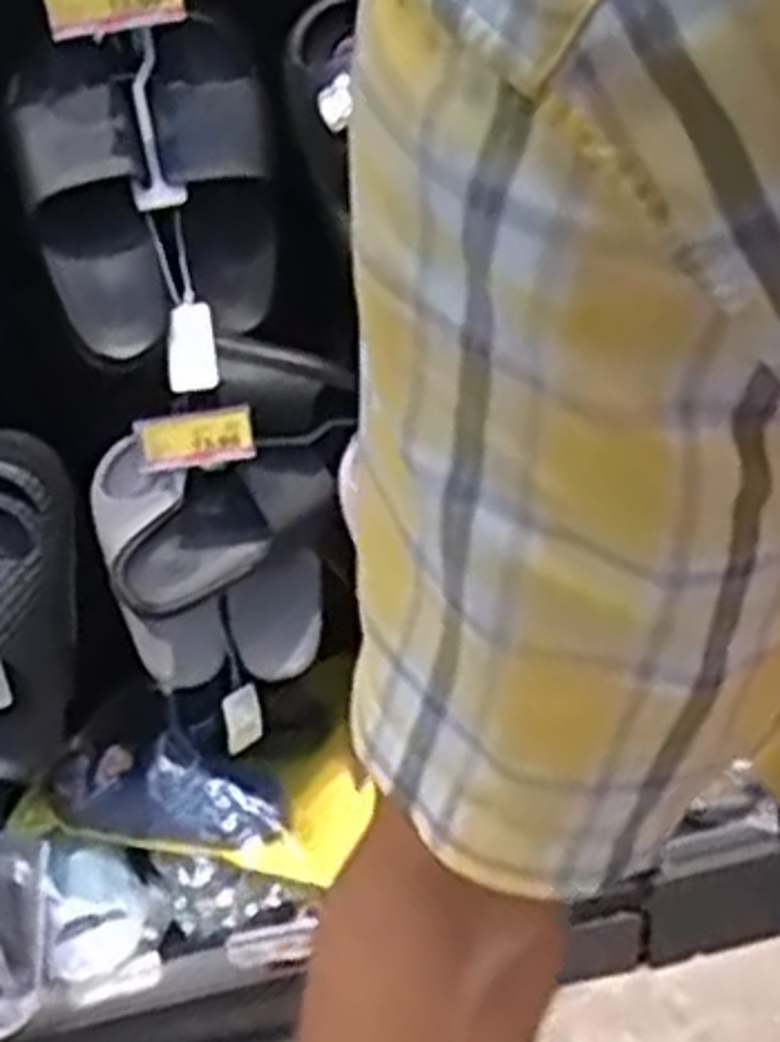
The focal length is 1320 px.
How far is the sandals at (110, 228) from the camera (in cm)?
111.7
